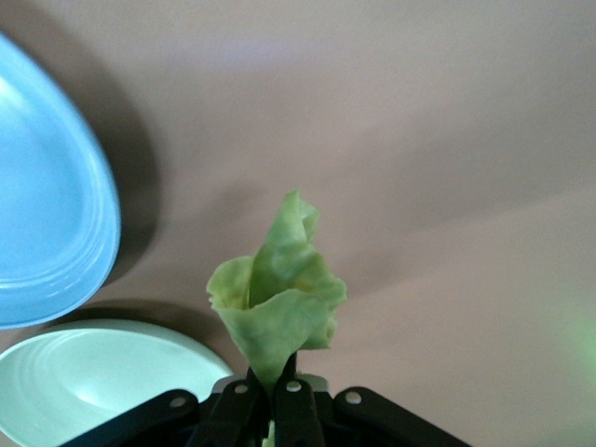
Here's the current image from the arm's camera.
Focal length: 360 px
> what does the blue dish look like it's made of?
plastic, by the look of it
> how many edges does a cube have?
12 edges
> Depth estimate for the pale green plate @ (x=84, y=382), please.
About 29.0 cm
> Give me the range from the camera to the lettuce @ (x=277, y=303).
About 12.9 cm
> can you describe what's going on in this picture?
a black gripper is holding a crinkly green leafy thing above a plain beige-grey surface. on the left there are two round dishes, a blue one and a pale green one, both partly out of frame. soft shadows fall across the surface.
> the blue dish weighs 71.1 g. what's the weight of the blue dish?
the blue dish weighs 71.1 g.
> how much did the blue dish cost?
can't tell from the photo
